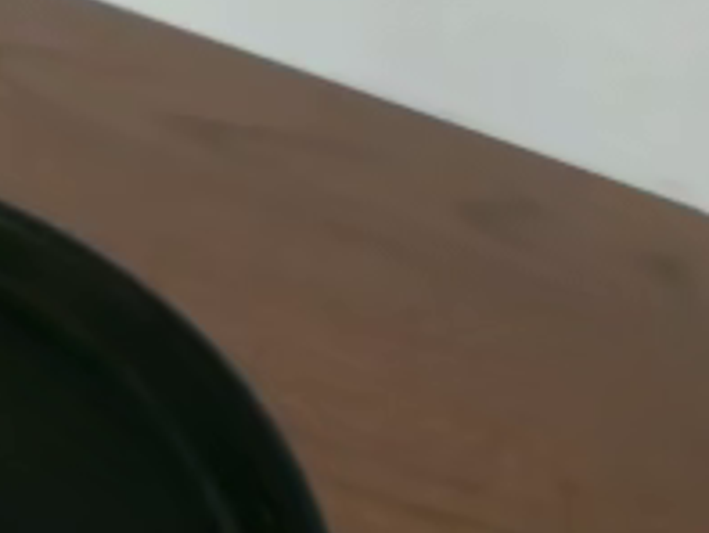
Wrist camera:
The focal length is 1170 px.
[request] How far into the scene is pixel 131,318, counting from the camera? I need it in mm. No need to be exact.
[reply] ~382 mm
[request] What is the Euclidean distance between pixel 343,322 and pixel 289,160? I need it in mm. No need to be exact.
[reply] ~120 mm
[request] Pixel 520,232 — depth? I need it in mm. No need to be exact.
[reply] ~541 mm
